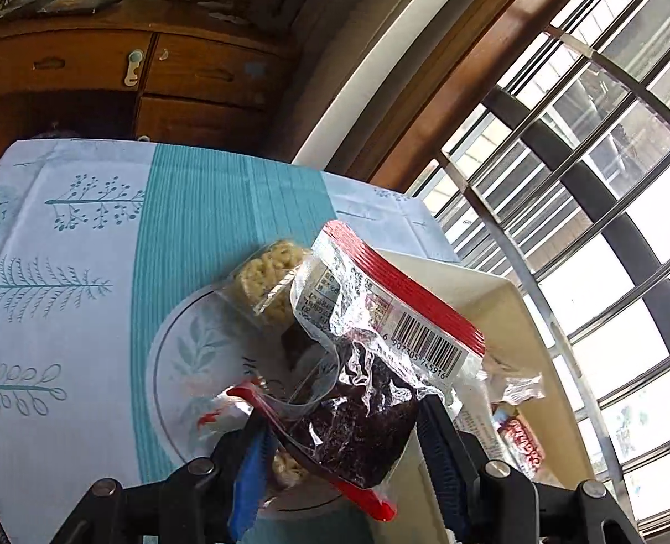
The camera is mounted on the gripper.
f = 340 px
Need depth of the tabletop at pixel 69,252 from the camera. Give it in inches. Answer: 8.9
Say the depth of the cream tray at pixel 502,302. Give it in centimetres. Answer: 38.1
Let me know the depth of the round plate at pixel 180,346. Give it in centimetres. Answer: 23.1
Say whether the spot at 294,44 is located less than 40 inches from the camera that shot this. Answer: yes
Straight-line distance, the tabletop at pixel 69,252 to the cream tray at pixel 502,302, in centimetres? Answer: 46.0
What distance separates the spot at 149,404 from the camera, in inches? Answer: 7.6
